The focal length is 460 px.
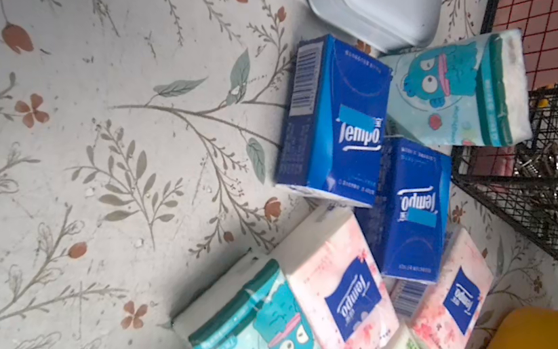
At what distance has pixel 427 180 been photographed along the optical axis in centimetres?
28.3

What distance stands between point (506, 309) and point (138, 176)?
338mm

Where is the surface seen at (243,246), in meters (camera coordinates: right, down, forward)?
(-0.020, 0.034, 0.233)

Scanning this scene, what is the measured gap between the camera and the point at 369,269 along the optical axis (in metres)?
0.251

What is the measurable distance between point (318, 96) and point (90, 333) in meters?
0.146

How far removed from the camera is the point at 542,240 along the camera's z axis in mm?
428

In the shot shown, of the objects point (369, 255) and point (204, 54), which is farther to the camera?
point (369, 255)

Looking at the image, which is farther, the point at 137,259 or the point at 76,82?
the point at 137,259

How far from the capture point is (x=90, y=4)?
178 millimetres

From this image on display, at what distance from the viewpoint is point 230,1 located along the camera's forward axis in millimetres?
224

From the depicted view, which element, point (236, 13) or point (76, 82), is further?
point (236, 13)

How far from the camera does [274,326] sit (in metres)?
0.211

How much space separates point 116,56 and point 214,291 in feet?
0.357

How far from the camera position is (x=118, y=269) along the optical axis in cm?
19.0

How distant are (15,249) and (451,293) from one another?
249 millimetres

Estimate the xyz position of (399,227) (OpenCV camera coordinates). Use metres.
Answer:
(0.063, 0.027, 0.269)

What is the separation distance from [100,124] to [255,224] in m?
0.094

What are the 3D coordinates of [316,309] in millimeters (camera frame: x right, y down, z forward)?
(16, 61, 228)

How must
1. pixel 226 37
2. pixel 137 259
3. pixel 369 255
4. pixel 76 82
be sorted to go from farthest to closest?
pixel 369 255 > pixel 226 37 > pixel 137 259 > pixel 76 82

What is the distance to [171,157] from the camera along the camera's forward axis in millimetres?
205

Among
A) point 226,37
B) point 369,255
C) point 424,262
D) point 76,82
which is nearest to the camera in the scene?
point 76,82

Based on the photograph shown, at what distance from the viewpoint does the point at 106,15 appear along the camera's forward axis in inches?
7.19

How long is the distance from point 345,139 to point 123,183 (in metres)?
0.112
